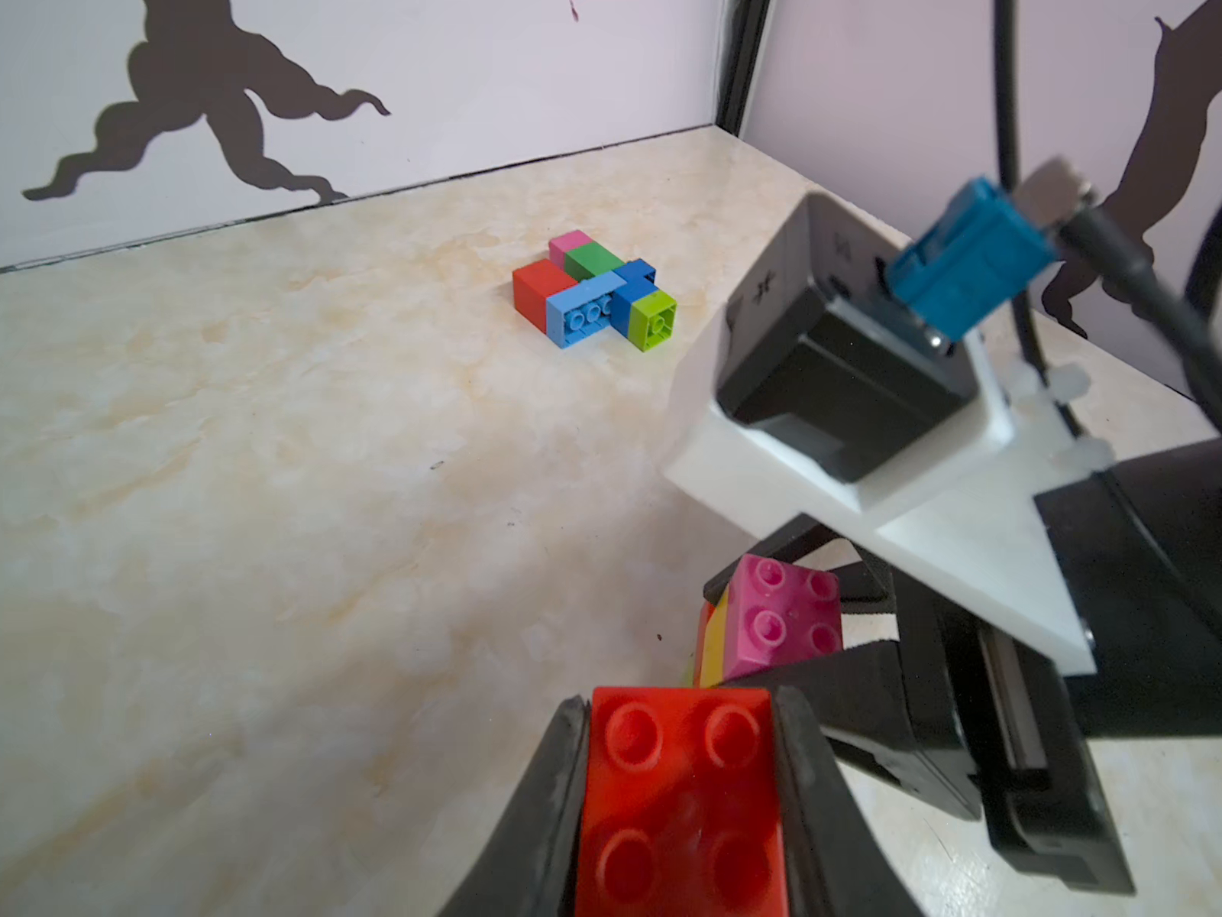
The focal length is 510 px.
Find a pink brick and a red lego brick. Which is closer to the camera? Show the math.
Pink brick: at (783, 616), depth ≈ 15.2 cm
Red lego brick: at (681, 810), depth ≈ 7.5 cm
Comparison: 7.5 < 15.2
Answer: red lego brick
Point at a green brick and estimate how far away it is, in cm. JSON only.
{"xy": [651, 322], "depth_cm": 38.7}
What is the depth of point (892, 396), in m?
0.071
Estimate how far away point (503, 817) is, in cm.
6.1
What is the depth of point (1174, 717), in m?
0.105
